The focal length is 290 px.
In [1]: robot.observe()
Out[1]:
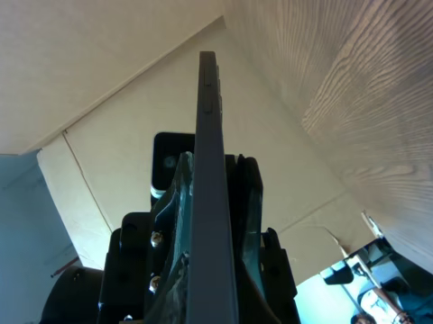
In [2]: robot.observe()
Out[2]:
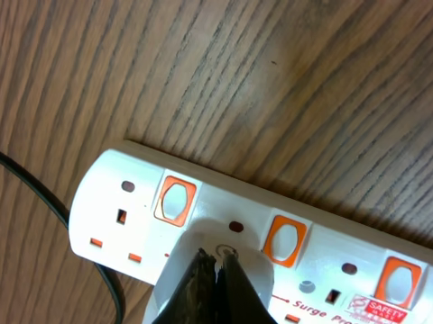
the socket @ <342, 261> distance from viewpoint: 0.13 metres
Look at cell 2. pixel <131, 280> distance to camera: 0.19 metres
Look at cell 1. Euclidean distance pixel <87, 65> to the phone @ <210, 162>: 0.75 metres
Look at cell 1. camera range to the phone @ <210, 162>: 0.09 metres
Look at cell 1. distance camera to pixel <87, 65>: 0.72 metres
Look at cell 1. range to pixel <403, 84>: 0.27 metres
